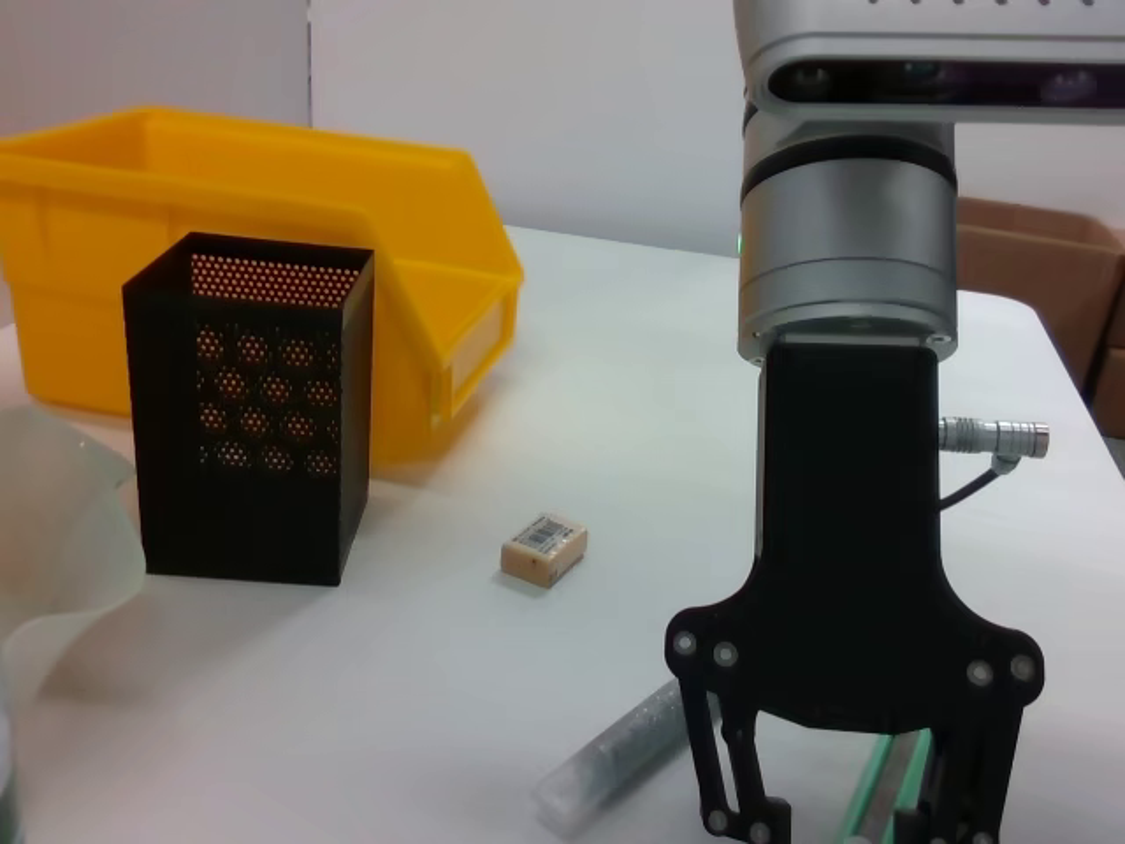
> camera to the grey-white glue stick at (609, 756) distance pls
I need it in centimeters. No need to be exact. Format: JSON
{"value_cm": 31}
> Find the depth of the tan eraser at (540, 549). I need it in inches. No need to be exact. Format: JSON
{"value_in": 16}
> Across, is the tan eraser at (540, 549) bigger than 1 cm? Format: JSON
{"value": true}
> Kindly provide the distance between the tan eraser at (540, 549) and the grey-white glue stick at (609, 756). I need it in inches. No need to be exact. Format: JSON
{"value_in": 4}
